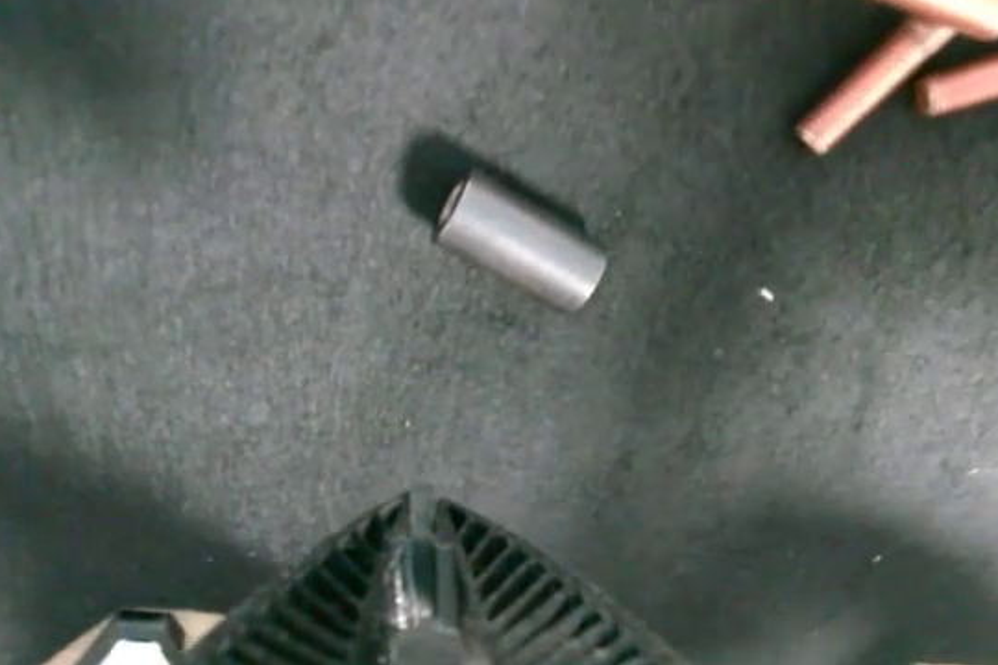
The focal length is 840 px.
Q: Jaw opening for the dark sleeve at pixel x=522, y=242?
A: About 19 millimetres
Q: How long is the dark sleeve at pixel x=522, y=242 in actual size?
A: About 36 millimetres
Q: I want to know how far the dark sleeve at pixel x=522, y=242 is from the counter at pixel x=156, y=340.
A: About 86 millimetres
